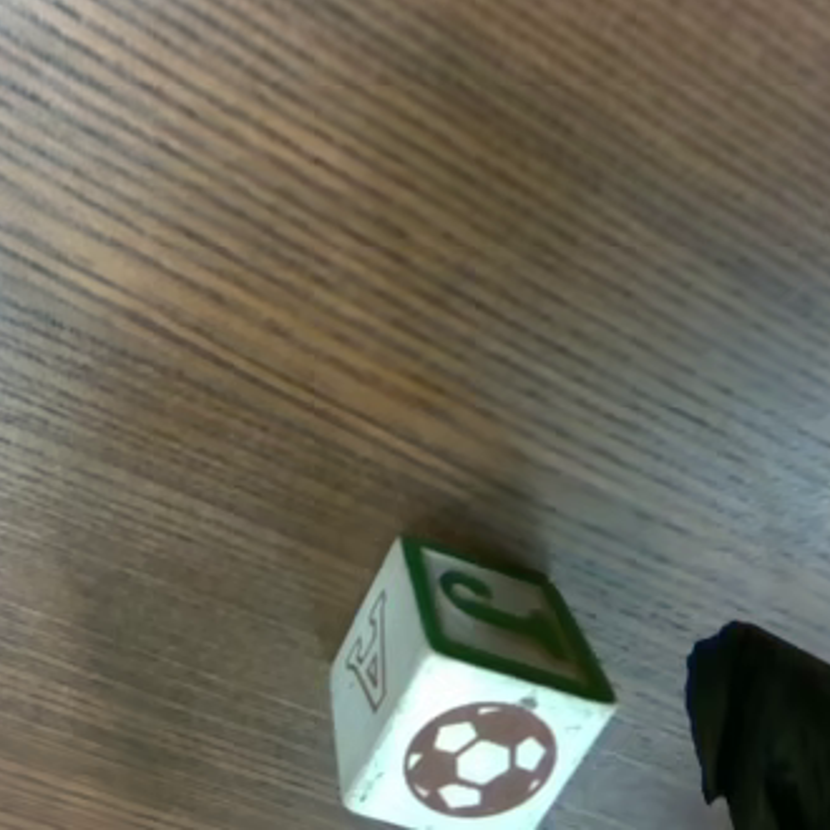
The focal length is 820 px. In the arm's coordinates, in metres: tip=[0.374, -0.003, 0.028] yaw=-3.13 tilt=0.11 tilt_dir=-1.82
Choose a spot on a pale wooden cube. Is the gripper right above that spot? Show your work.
Pale wooden cube: at (474, 702)
Spot straight below the gripper: (303, 502)
Error right in the picture: about 0.022 m
Error up in the picture: about -0.014 m
Picture right, in the arm's axes = (cos(yaw), sin(yaw)) = (cos(-3.13), sin(-3.13)) = (-1.000, -0.012)
Picture up, in the arm's axes = (-sin(yaw), cos(yaw)) = (0.012, -1.000)
Move = error right * picture right + error up * picture up = 0.022 * (-1.000, -0.012) + (-0.014) * (0.012, -1.000) = (-0.022, 0.014) m
Target = tip + move = (0.374, -0.003) + (-0.022, 0.014) = (0.352, 0.011) m
Length of the move = sqrt((-0.022)^2 + 0.014^2) = 0.026 m
Lined up (within 0.02 m)? 0.026 >= 0.02, so no
